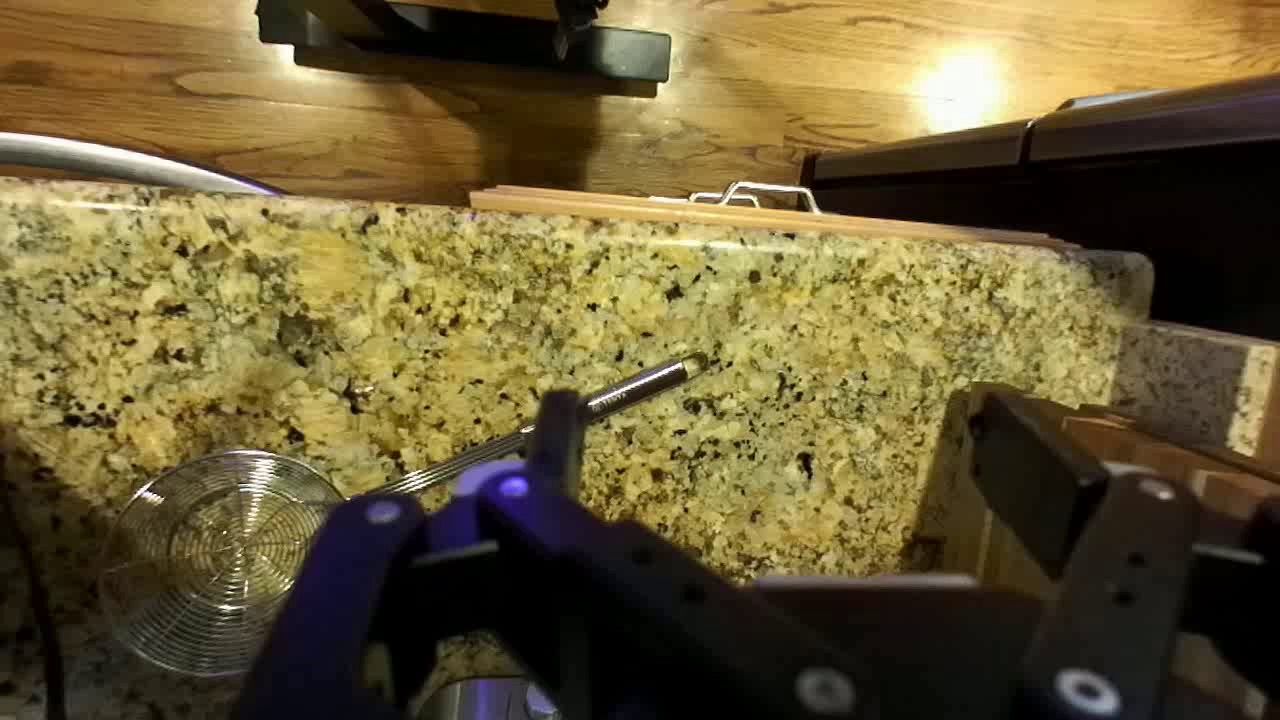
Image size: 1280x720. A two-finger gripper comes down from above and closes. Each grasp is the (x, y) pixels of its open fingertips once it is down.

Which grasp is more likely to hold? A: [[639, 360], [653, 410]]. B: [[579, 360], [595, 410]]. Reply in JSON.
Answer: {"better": "A", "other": "finger_hits_object"}

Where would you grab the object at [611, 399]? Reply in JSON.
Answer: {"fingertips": [[583, 409], [692, 357]]}

